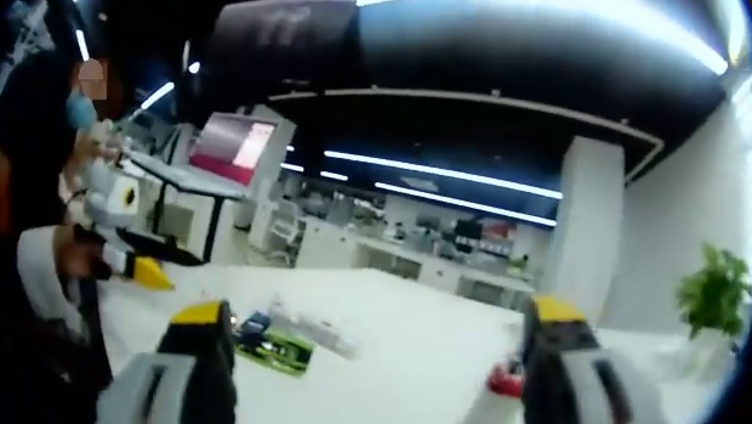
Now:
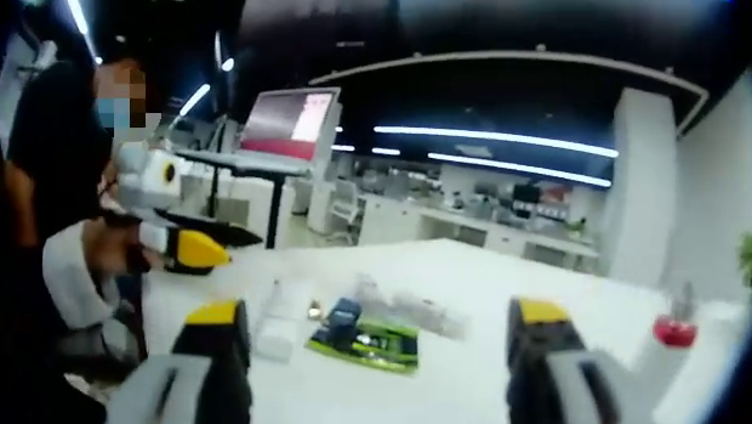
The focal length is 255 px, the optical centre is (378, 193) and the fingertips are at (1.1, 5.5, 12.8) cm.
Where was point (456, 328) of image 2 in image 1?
[349, 348]
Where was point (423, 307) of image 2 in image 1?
[322, 328]
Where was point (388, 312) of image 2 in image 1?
[292, 328]
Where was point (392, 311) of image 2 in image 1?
[295, 327]
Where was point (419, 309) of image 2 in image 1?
[318, 328]
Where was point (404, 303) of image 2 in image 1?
[306, 322]
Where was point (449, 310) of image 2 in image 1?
[344, 332]
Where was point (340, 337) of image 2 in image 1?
[248, 341]
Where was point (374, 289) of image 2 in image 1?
[280, 308]
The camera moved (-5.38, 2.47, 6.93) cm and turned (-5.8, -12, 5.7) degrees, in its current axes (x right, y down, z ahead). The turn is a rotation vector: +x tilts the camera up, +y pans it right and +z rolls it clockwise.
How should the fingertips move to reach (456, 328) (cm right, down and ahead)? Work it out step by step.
Match in image 1: (349, 348)
Lens distortion: too large to triangulate
Depth by eye ≈ 29.1 cm
Right of the camera ≈ 10.3 cm
Down from the camera ≈ 17.9 cm
Offset = (right, down, depth) - fingertips = (10.3, 17.9, 29.1) - (1.1, 5.5, 12.8) = (9.2, 12.4, 16.3) cm
Would closing now pinch that exact spot? no
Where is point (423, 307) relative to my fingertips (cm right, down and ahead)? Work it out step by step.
Match in image 1: (322, 328)
Lens distortion: too large to triangulate
Depth by eye ≈ 32.0 cm
Right of the camera ≈ 6.2 cm
Down from the camera ≈ 15.7 cm
Offset = (right, down, depth) - fingertips = (6.2, 15.7, 32.0) - (1.1, 5.5, 12.8) = (5.1, 10.2, 19.2) cm
Would closing now pinch that exact spot? no
